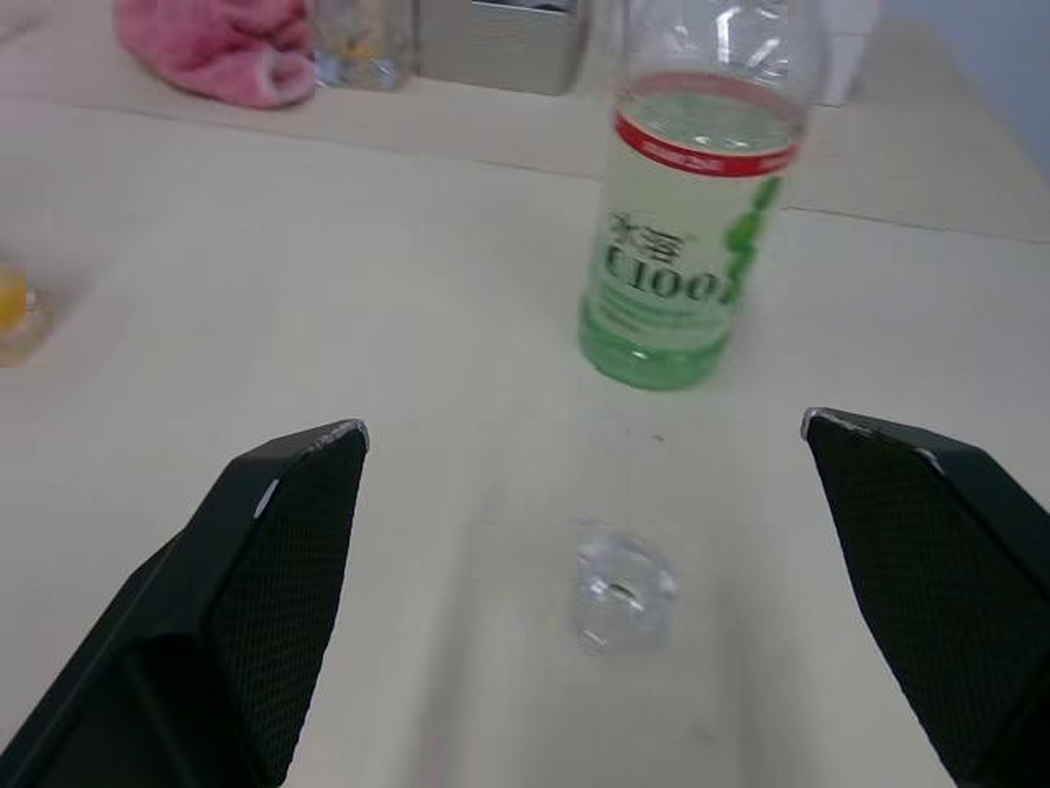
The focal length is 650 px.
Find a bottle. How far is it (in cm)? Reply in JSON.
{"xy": [724, 74], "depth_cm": 18.7}
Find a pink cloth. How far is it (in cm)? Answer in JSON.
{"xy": [238, 53], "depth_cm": 42.1}
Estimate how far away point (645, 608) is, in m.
0.20
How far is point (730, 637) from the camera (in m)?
0.19
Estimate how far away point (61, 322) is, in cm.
26.6
